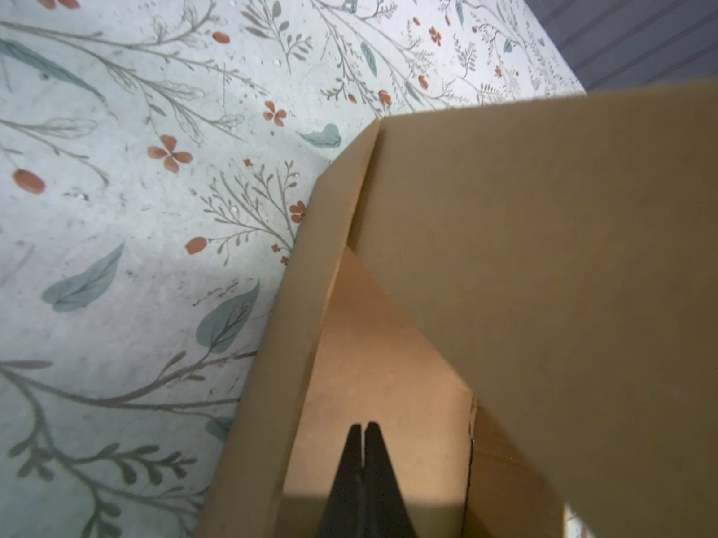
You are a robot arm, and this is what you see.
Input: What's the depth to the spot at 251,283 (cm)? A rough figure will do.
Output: I'd say 13 cm.
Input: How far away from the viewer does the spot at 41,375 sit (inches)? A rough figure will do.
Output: It's about 4 in away.
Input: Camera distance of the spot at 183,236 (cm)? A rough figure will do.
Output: The camera is 12 cm from the spot at 183,236.
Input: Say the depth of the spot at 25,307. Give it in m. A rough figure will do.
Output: Close to 0.09 m.
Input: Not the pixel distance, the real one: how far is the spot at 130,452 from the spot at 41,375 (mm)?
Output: Approximately 34 mm.
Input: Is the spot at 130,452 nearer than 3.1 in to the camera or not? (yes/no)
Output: no
